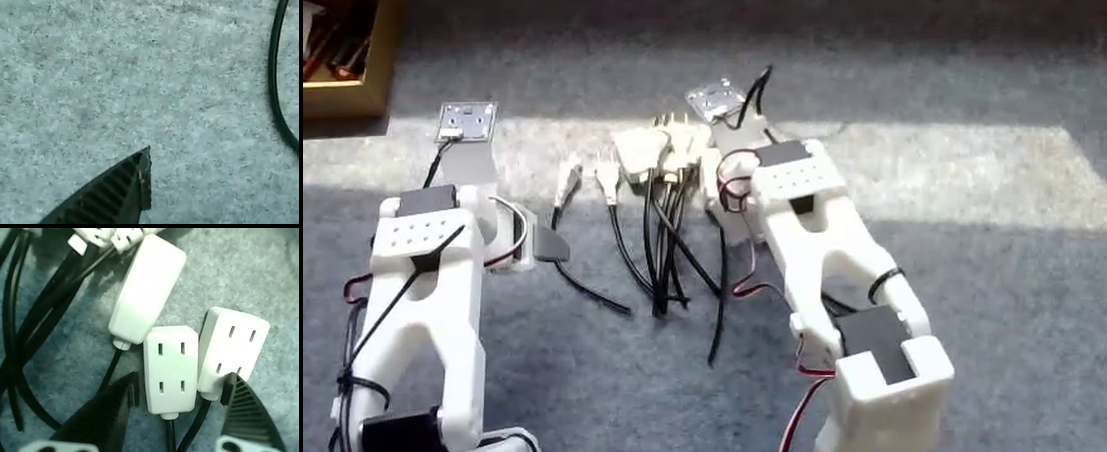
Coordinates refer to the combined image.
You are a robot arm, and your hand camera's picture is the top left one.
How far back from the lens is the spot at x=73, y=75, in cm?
Roughly 15.2 cm.
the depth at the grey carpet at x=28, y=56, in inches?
It's 6.0 in away.
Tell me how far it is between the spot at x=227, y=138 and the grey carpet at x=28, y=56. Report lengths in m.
Looks like 0.084 m.
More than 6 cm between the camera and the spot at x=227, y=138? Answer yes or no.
Yes.
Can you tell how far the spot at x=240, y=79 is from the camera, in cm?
About 14.6 cm.
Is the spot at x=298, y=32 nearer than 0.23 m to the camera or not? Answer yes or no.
Yes.
